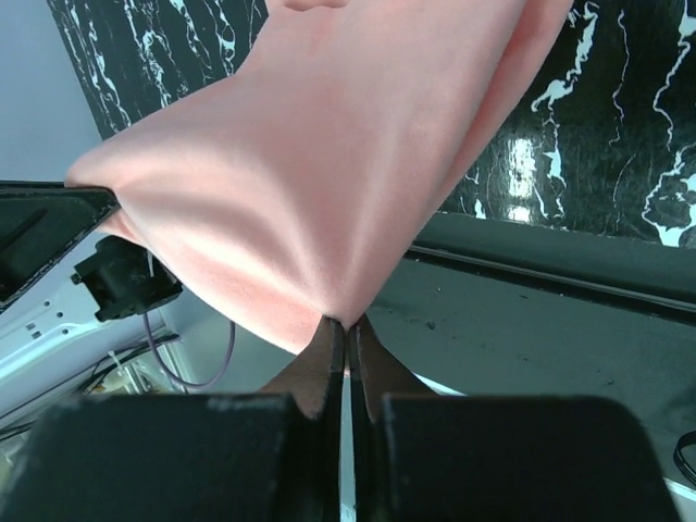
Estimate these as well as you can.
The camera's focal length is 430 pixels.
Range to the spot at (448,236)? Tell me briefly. 0.31 meters, roughly.
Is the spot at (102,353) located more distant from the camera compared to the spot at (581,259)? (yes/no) Yes.
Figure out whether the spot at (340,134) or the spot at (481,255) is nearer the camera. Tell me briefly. Going with the spot at (340,134).
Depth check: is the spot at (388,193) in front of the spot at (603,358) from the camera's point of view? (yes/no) Yes.
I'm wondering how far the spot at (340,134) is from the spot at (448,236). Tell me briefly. Roughly 0.15 meters.
